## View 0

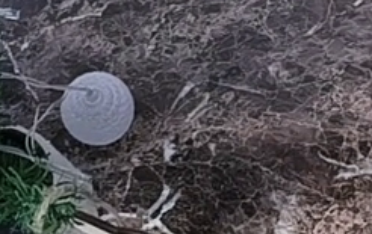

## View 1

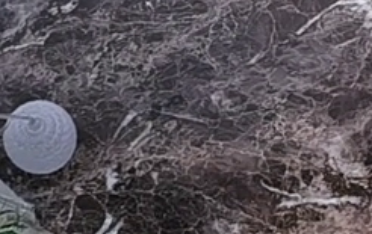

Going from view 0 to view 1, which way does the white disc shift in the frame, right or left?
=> Left.
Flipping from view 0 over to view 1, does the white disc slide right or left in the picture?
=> Left.
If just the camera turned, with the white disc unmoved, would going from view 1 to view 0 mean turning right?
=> No.
